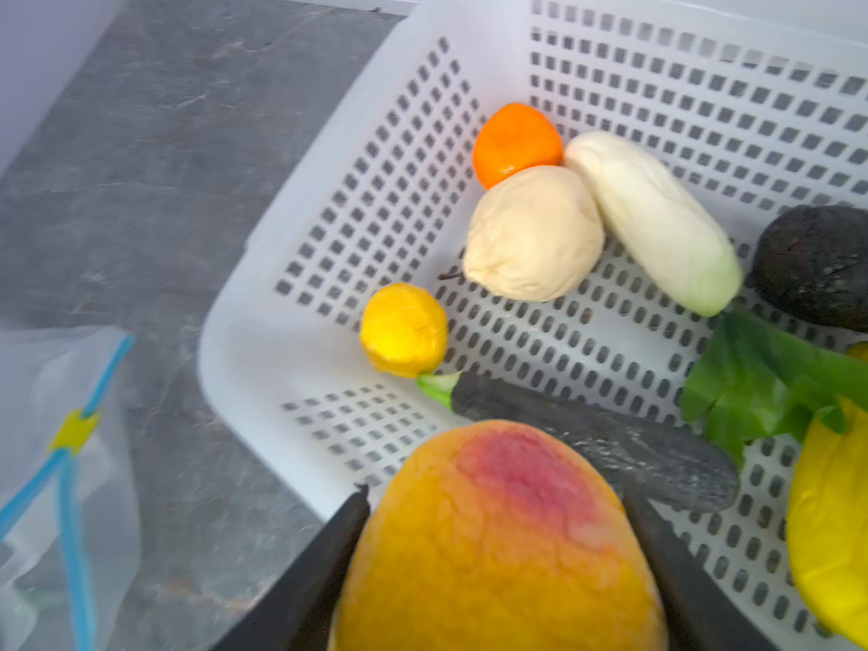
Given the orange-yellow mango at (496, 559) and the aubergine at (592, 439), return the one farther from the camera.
The aubergine
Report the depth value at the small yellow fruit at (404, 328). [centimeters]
21.5 cm
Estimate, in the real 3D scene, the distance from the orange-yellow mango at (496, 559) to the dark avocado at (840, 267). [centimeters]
20.1 cm
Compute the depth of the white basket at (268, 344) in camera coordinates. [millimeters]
193 mm
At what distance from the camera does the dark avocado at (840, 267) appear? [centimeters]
17.6 cm
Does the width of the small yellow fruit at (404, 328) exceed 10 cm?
No
